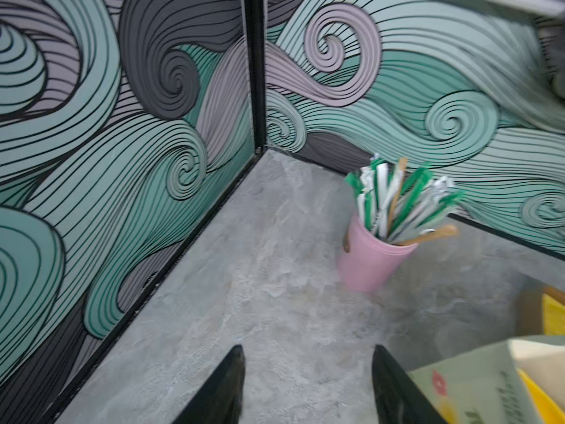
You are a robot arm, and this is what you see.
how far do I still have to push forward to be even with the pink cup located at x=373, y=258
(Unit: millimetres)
237 millimetres.
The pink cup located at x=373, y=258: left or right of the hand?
Right.
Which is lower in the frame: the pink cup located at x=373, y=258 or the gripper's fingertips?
The gripper's fingertips.
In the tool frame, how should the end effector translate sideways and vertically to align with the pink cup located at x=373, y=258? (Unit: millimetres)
Right 99 millimetres / down 131 millimetres.
